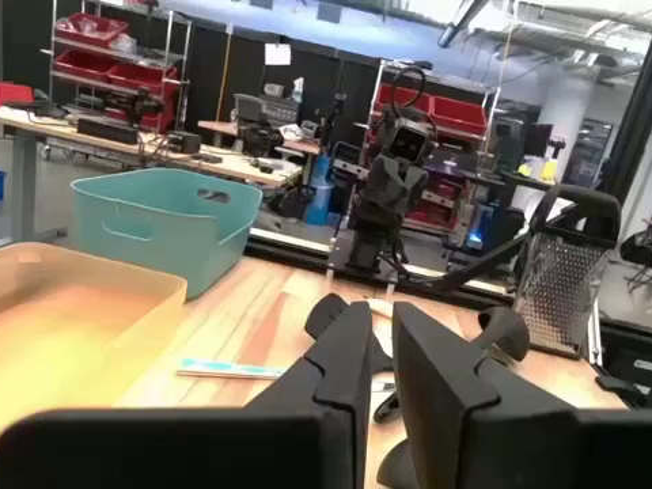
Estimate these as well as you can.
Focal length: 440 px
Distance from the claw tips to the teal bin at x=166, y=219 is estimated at 44.2 cm.
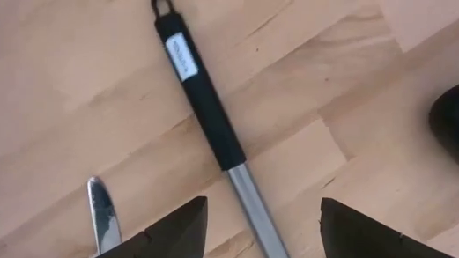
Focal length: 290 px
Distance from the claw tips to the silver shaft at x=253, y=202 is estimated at 8.9 cm.
